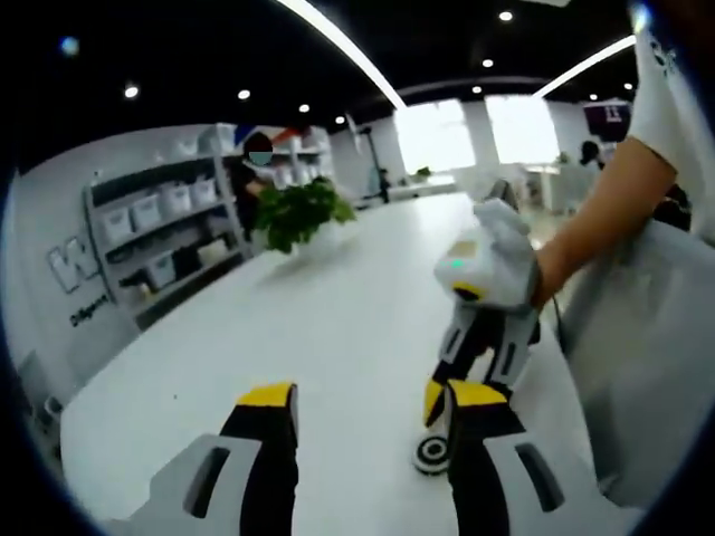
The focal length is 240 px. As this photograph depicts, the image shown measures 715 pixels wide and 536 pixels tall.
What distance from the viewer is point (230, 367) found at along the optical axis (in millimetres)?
356

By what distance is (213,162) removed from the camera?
1912 mm

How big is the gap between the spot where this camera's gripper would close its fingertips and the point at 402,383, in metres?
0.171

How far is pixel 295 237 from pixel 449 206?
90.1 cm

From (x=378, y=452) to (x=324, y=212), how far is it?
26.51 inches

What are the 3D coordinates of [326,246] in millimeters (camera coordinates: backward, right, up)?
(-806, -133, 98)

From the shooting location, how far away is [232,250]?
7.213 feet

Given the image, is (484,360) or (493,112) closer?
(484,360)

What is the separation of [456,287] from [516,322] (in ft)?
0.205

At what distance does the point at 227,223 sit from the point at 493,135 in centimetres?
510.4

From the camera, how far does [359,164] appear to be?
4754 millimetres

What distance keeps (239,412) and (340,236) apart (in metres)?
1.086

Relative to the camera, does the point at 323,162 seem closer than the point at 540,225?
No

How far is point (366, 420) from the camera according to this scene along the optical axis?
0.225 metres

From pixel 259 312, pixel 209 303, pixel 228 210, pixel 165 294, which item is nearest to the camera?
pixel 259 312

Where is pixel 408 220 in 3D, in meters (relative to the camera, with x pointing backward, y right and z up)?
(-1.110, 0.204, 0.260)

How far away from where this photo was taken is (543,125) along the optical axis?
3.258 m

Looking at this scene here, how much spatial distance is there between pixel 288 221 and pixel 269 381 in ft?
1.733

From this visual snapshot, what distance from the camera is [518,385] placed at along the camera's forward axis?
0.205 meters

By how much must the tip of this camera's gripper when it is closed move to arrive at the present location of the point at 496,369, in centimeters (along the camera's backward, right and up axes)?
(-4.4, 10.1, -1.7)

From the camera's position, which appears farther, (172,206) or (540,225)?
(540,225)

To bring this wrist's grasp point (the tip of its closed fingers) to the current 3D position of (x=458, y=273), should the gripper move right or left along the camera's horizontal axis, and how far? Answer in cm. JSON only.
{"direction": "right", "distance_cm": 6.1}

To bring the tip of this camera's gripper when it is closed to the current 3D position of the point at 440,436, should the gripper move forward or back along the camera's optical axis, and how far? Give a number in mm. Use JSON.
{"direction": "forward", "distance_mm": 53}

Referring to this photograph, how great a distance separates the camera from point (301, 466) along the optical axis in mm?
177

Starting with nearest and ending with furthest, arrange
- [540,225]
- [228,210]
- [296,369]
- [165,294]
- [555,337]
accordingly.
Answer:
[555,337] < [296,369] < [165,294] < [228,210] < [540,225]

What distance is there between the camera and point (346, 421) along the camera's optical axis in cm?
22.8

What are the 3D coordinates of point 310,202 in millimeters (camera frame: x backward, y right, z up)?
(-704, -173, 224)
